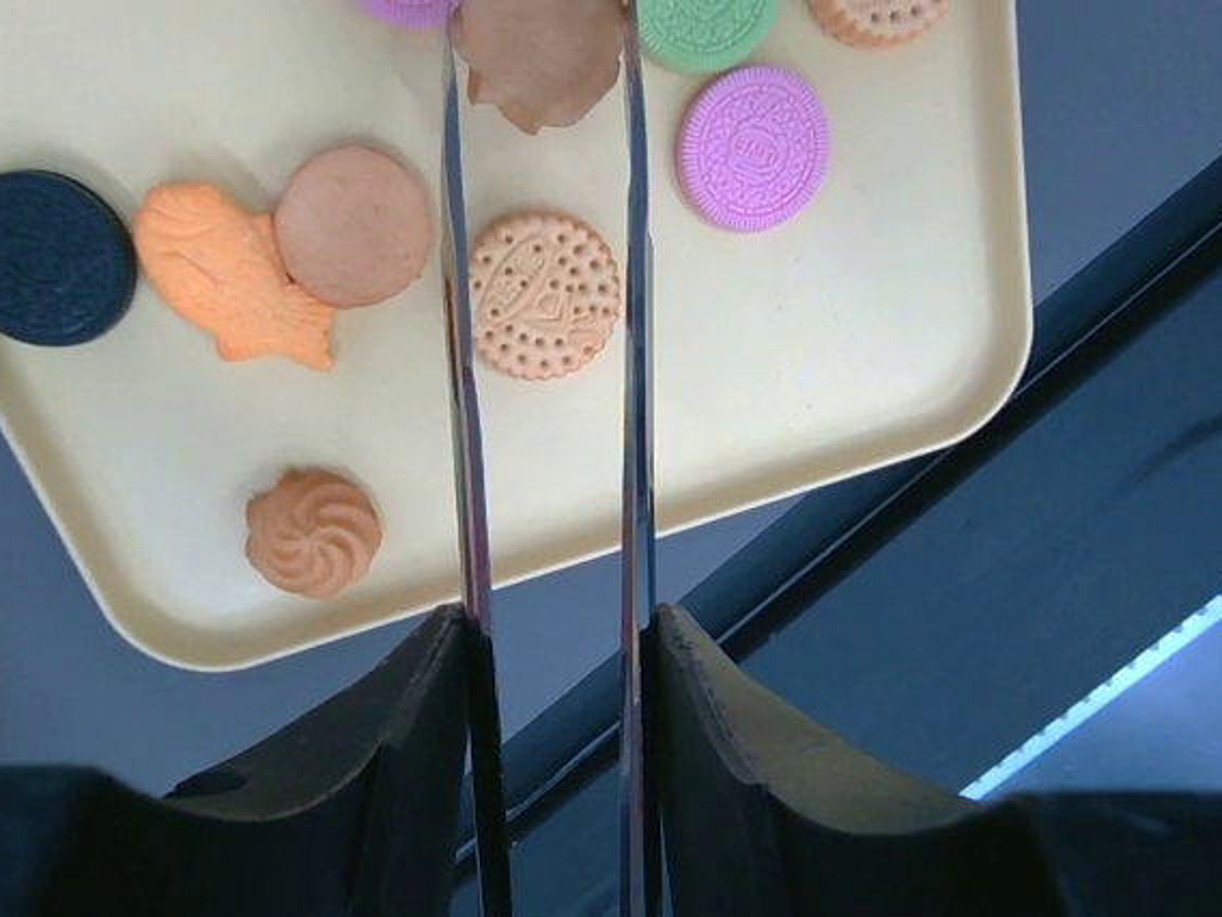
**Jaw opening for the brown cookie at pixel (x=356, y=227)? I need it in centimetres.**
4.3

**Judging by the image, how wide do you think the orange cookie at pixel (x=547, y=278) is? I need it in centimetres.**
4.3

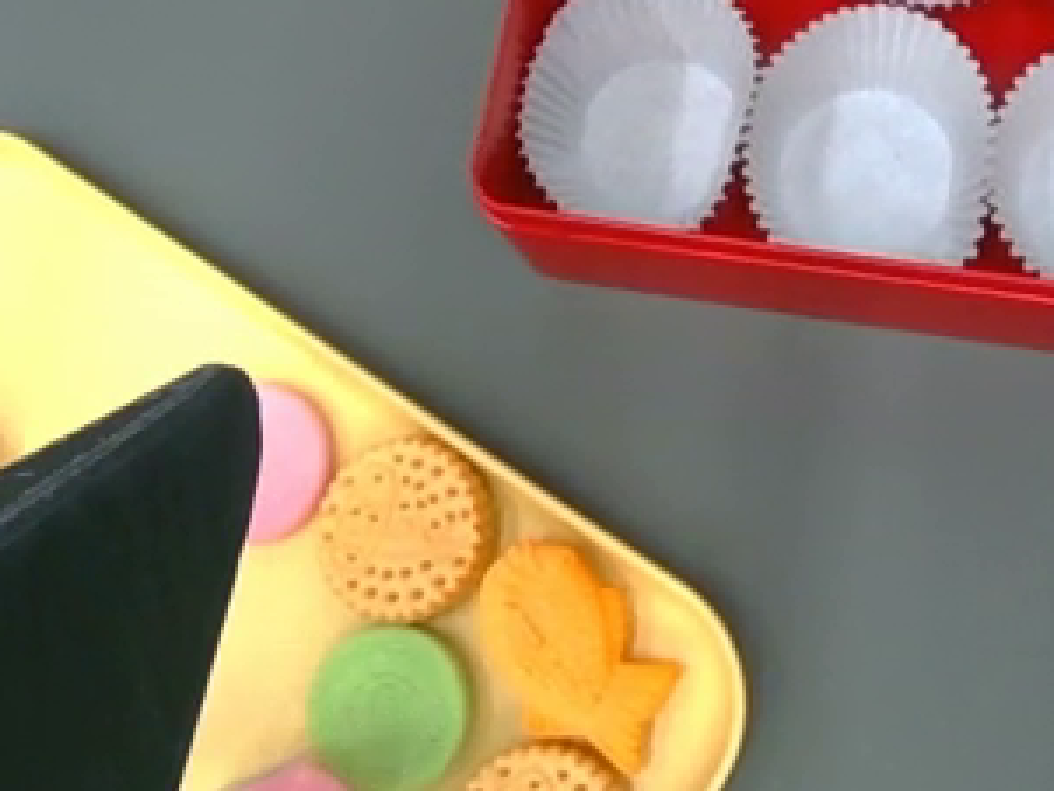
**Jaw opening for the small ridged orange cookie at pixel (x=404, y=512)? I need it in centimetres.**
4.8

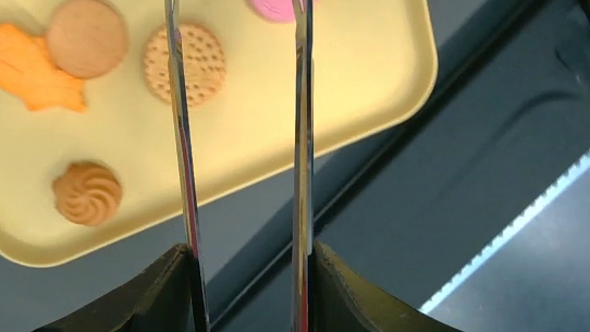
**Jaw opening for the orange swirl at pixel (x=87, y=192)? I need it in centimetres.**
4.0

